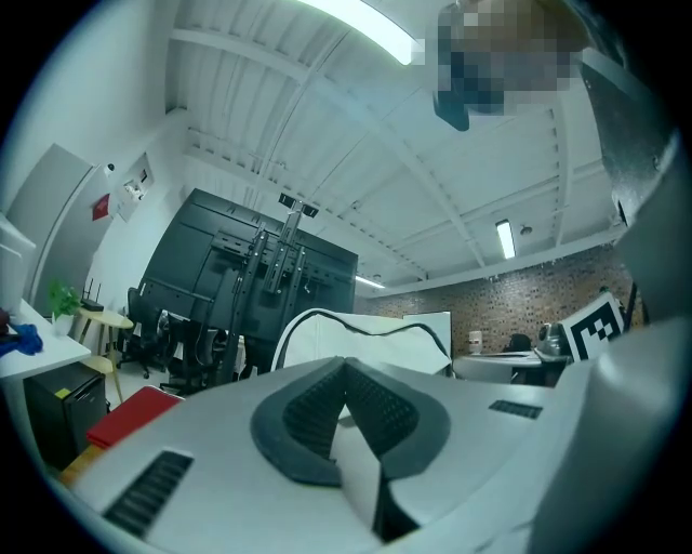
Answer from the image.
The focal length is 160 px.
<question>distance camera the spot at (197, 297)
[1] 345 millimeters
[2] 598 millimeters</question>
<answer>2</answer>
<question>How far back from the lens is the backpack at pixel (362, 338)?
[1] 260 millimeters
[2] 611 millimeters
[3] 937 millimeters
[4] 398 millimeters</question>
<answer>1</answer>
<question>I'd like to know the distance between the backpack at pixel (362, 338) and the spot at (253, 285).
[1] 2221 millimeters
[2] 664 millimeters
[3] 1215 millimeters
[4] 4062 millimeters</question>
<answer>2</answer>
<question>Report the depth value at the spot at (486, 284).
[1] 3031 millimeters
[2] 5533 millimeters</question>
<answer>1</answer>
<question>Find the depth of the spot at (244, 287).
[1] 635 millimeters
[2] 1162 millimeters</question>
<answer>1</answer>
